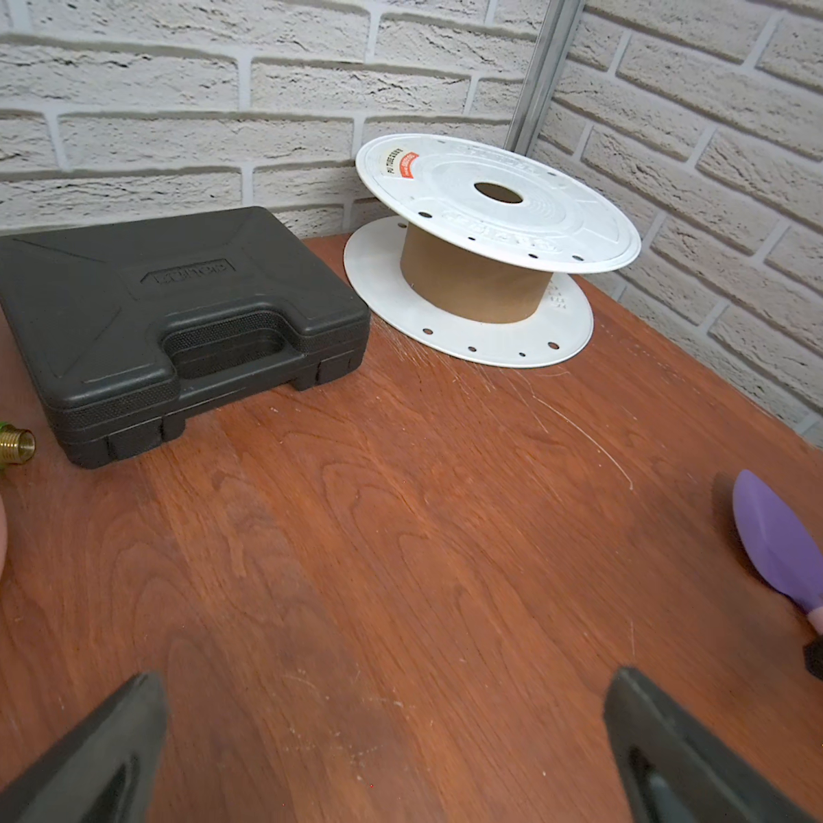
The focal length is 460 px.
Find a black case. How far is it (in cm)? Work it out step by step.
Pixel: (167, 315)
Opposite edges: (24, 362), (311, 252)
Span in the image = sqrt((311 - 24)^2 + (362 - 252)^2) = 307 px
Physical span ≈ 21.6 cm
Depth = focal length * physical span / span in the image = 460 * 21.6 / 307 = 32.4 cm
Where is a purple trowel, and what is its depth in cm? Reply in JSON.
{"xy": [784, 553], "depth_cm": 36.2}
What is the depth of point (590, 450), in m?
0.399
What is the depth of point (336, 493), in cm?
32.0
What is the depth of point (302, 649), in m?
0.254
